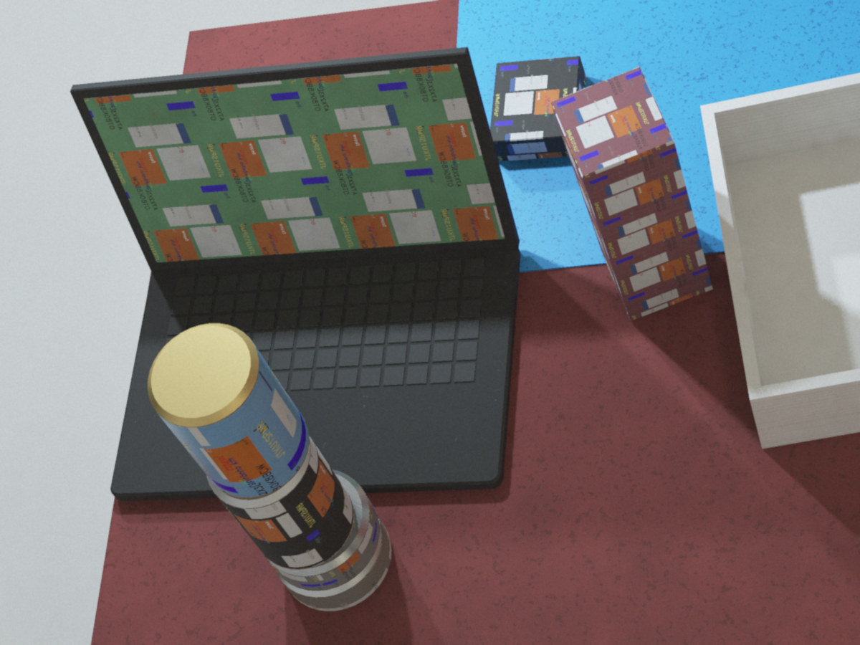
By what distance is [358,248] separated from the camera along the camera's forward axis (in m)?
1.558

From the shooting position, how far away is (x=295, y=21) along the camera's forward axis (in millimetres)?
1734

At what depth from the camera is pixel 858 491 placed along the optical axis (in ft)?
4.473

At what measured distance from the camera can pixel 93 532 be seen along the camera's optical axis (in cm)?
240.3

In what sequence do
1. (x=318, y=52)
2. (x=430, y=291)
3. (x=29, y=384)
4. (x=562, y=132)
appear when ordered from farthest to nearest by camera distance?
1. (x=29, y=384)
2. (x=318, y=52)
3. (x=430, y=291)
4. (x=562, y=132)

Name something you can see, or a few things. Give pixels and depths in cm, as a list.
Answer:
- box (530, 106): 157.7 cm

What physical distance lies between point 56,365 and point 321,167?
3.748 ft

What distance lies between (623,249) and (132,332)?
4.152 feet

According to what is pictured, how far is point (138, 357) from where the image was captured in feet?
5.152

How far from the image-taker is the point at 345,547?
1.366m

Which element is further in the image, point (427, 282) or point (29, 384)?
point (29, 384)

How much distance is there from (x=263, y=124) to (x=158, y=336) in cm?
21.3

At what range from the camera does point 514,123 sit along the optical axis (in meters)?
1.572

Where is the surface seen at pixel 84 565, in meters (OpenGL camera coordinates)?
(-0.426, -0.300, -2.381)

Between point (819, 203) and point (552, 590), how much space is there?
1.212 ft

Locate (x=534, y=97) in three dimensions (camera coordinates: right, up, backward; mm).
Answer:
(85, 184, -1581)

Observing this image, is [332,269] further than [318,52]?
No

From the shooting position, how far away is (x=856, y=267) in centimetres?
145.1
